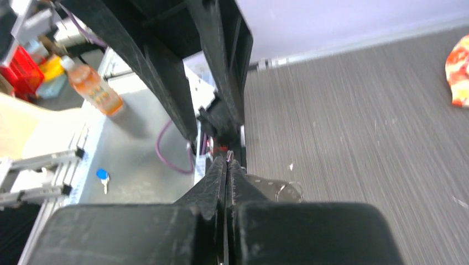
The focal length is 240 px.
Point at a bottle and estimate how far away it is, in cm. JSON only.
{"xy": [88, 84], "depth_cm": 67.0}
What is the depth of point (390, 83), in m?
0.566
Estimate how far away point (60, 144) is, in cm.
131.2
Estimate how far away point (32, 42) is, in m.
2.551
